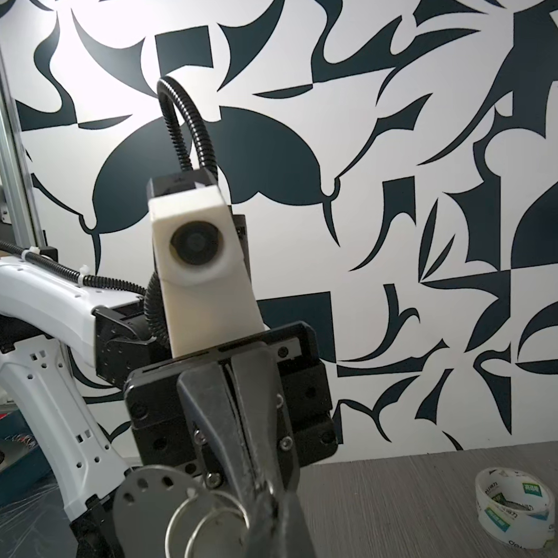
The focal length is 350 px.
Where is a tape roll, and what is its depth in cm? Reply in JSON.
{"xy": [519, 530], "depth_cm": 43.5}
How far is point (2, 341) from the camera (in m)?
0.403
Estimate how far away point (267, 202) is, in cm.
65.1
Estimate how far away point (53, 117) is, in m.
0.650
